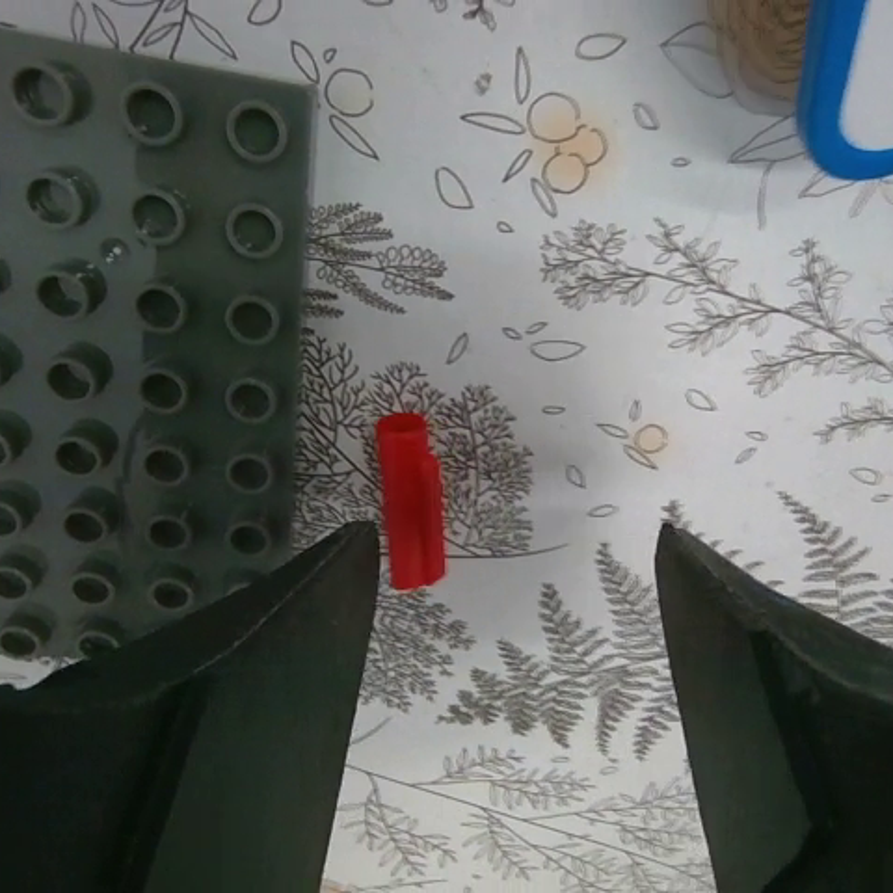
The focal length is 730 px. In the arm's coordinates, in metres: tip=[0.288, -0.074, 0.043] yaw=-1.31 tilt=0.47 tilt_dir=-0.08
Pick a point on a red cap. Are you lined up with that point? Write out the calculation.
Red cap: pixel (410, 499)
Where the gripper would land: (501, 488)
Error right in the image ≈ -0.021 m
Error up in the image ≈ 0.003 m
Image right, in the arm's axes = (cos(yaw), sin(yaw)) = (cos(-1.31), sin(-1.31)) = (0.258, -0.966)
Image up, in the arm's axes = (-sin(yaw), cos(yaw)) = (0.966, 0.258)
Move = error right · image right + error up · image up = -0.021 · (0.258, -0.966) + 0.003 · (0.966, 0.258) = (-0.003, 0.021) m
Target = tip + move = (0.288, -0.074) + (-0.003, 0.021) = (0.285, -0.053) m
Distance to move = √((-0.003)² + 0.021²) = 0.021 m
Lined up (within 0.02 m)? 0.021 ≥ 0.02, so no
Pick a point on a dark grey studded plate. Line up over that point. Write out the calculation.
Dark grey studded plate: pixel (110, 335)
Where the gripper would land: (501, 488)
Error right in the image ≈ -0.075 m
Error up in the image ≈ 0.043 m
Image right, in the arm's axes = (cos(yaw), sin(yaw)) = (cos(-1.31), sin(-1.31)) = (0.258, -0.966)
Image up, in the arm's axes = (-sin(yaw), cos(yaw)) = (0.966, 0.258)
Move = error right · image right + error up · image up = -0.075 · (0.258, -0.966) + 0.043 · (0.966, 0.258) = (0.022, 0.084) m
Target = tip + move = (0.288, -0.074) + (0.022, 0.084) = (0.310, 0.010) m
Distance to move = √(0.022² + 0.084²) = 0.087 m
Lined up to begin with (within 0.02 m)? 0.087 ≥ 0.02, so no
